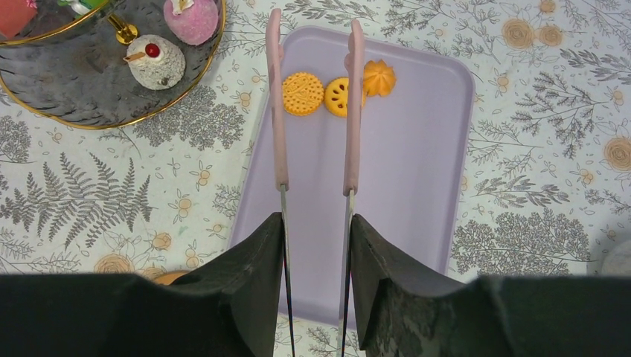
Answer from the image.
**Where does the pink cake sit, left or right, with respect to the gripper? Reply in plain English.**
My answer: left.

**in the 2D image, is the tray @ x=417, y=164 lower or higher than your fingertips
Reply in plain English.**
In the 2D image, the tray @ x=417, y=164 appears higher than the fingertips.

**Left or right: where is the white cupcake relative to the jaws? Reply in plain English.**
Left, as far as I can tell.

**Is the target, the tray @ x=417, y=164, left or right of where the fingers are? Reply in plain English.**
Confirmed: right.

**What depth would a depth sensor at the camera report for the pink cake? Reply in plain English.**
Looks like 13 inches.

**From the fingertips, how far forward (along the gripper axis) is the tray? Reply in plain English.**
6 inches in the pointing direction.

